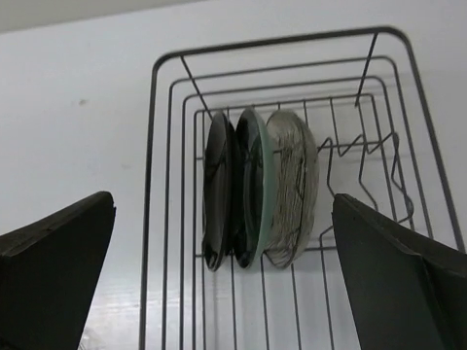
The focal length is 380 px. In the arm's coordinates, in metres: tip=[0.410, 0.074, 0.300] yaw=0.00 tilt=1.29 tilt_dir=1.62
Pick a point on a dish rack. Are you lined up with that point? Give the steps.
Dish rack: pixel (263, 326)
Where the gripper would land if lowered straight down: (277, 276)
Gap right in the picture ≈ -0.017 m
Gap up in the picture ≈ -0.047 m
Picture right, in the arm's axes = (cos(yaw), sin(yaw)) = (cos(0.00), sin(0.00)) = (1.000, 0.000)
Picture up, in the arm's axes = (-sin(yaw), cos(yaw)) = (0.000, 1.000)
Move = gap right × picture right + gap up × picture up = -0.017 × (1.000, 0.000) + (-0.047) × (0.000, 1.000) = (-0.017, -0.047) m
New position = tip + move = (0.410, 0.074) + (-0.017, -0.047) = (0.393, 0.027) m
Length of the move = √((-0.017)² + (-0.047)²) = 0.050 m
Lined up (within 0.02 m)? 0.050 ≥ 0.02, so no
